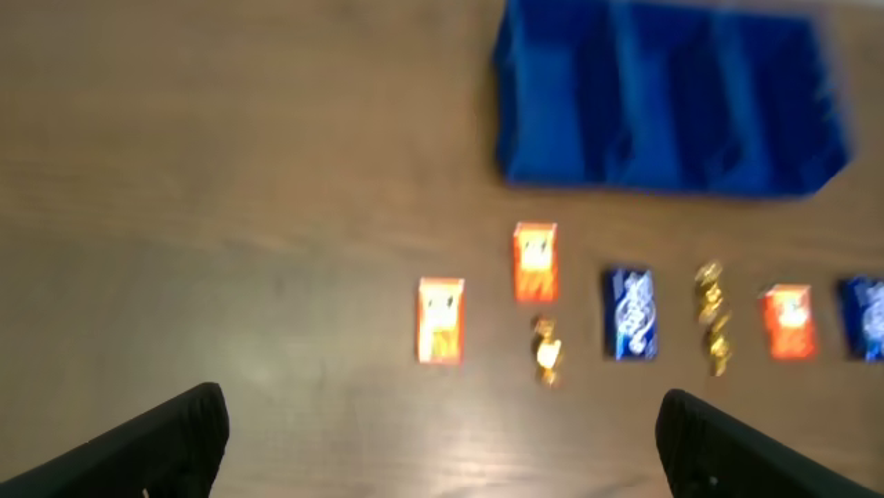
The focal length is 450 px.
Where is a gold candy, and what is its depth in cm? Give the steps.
Location: (547, 345)
Opposite edges: (547, 318), (547, 385)
Apparent span = 385 - 318 = 67 px
Physical span ≈ 5.5 cm
Distance from the camera = focal length × physical span / apparent span = 450 × 5.5 / 67 = 36.9 cm
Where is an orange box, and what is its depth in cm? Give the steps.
Location: (535, 249)
Opposite edges: (535, 223), (535, 300)
Apparent span = 300 - 223 = 77 px
Physical span ≈ 7.1 cm
Distance from the camera = focal length × physical span / apparent span = 450 × 7.1 / 77 = 41.5 cm
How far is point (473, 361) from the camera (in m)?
0.370
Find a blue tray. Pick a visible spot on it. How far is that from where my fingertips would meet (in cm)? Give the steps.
Where the fingertips would meet: at (433, 416), depth ≈ 9.6 cm
Blue tray: at (667, 97), depth ≈ 45.2 cm
Ahead = object depth - fingertip depth = 45.2 - 9.6 = 35.6 cm
Right of the fingertips ≈ 23.9 cm
Down from the fingertips ≈ -19.1 cm
Total distance = √(ahead² + right² + down²) = √(35.6² + 23.9² + (-19.1)²) = 46.9 cm
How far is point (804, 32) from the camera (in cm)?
41.2
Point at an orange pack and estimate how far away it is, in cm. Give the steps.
Location: (788, 298)
Opposite edges: (785, 285), (793, 358)
Apparent span = √((793 - 785)² + (358 - 285)²) = 73 px
Physical span ≈ 6.8 cm
Distance from the camera = focal length × physical span / apparent span = 450 × 6.8 / 73 = 41.9 cm
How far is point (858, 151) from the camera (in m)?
0.484
